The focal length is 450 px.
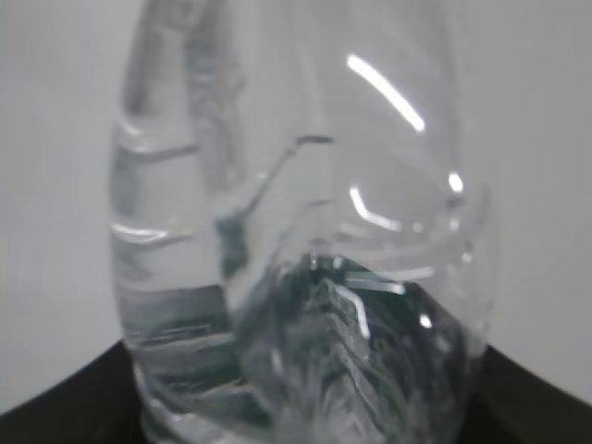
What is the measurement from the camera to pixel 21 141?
27.6cm

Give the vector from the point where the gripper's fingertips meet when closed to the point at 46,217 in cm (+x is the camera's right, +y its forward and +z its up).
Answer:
(-15.9, 17.0, 1.7)

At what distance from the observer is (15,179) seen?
269 millimetres

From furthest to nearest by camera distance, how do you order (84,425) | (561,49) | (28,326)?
1. (561,49)
2. (28,326)
3. (84,425)

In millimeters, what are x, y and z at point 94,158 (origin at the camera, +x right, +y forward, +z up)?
(-151, 339, 35)

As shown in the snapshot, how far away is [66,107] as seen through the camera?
0.314m

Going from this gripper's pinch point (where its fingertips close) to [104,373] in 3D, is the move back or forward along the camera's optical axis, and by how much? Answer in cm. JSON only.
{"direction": "back", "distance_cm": 4.3}

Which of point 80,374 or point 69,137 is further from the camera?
point 69,137

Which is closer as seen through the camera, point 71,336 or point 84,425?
point 84,425

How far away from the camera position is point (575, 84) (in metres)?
0.319

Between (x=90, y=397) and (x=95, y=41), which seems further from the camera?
(x=95, y=41)

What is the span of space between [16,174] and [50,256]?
0.183ft

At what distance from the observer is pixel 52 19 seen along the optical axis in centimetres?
30.6

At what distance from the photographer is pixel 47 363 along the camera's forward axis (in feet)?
0.931

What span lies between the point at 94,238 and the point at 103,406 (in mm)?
291

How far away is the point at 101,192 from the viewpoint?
343 millimetres

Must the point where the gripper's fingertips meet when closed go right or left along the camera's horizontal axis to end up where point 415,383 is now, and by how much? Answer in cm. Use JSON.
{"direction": "right", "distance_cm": 2.7}

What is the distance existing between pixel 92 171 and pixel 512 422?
1.086 ft

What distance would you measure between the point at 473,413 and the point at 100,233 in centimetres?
32.1

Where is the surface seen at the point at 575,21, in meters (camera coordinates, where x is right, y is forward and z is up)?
(0.193, 0.318, 0.128)

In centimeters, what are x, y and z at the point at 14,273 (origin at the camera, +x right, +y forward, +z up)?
(-16.4, 26.5, -3.9)

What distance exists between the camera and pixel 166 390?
0.088 m

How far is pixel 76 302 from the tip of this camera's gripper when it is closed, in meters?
0.246

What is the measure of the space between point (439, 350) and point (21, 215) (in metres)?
0.267

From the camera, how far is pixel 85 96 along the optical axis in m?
0.333

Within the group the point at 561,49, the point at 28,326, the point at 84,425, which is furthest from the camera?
the point at 561,49

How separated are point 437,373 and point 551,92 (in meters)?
0.305
